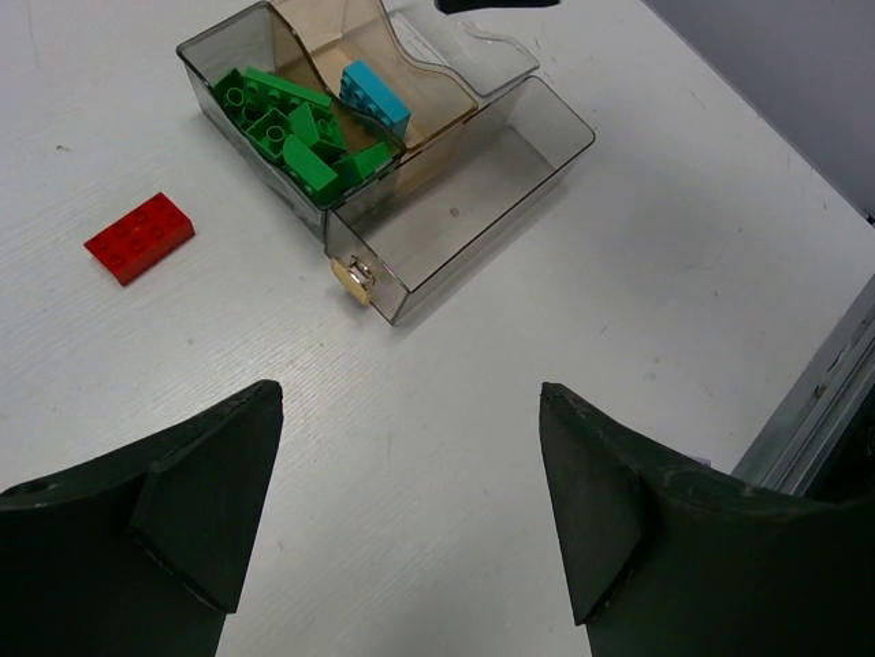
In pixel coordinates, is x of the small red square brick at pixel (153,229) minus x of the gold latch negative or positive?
Negative

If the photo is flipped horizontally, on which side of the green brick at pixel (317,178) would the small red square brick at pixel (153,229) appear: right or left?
Right

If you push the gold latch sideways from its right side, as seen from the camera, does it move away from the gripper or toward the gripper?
Away from the gripper

